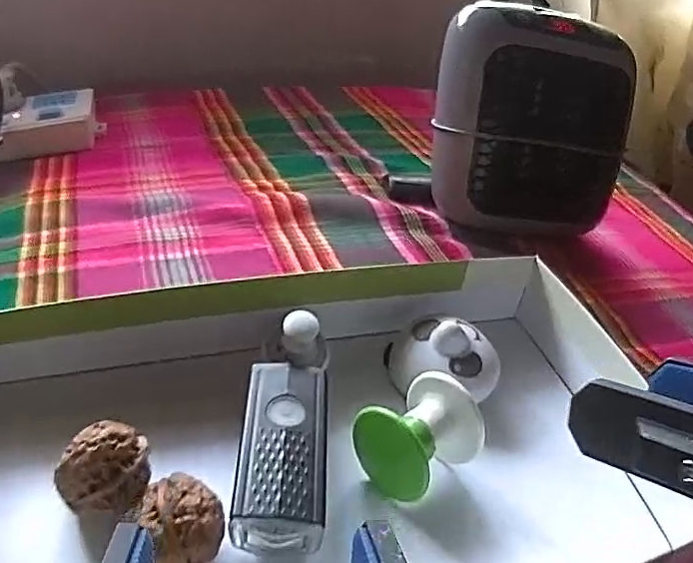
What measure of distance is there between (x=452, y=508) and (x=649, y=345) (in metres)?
0.165

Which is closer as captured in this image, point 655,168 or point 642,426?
point 642,426

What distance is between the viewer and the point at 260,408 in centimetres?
19.2

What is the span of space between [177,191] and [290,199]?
0.071m

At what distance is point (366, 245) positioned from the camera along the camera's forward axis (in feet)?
1.088

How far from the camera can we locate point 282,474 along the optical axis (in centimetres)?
17.0

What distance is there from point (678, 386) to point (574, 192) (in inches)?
8.17

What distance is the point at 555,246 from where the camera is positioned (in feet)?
1.185

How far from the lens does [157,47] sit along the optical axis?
53.6 centimetres

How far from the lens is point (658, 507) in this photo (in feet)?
0.655

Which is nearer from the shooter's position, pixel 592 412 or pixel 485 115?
pixel 592 412

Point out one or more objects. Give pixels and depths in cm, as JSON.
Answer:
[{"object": "grey fan heater", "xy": [537, 124], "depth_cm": 31.9}]

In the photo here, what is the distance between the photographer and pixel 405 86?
0.651 m

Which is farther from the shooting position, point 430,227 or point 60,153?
point 60,153

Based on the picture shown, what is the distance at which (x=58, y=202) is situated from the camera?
0.332m

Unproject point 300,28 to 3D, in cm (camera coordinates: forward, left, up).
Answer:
(58.0, 3.8, 25.4)

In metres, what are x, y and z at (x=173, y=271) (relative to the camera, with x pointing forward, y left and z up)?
(0.288, 0.083, 0.006)

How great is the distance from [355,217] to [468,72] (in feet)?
0.342
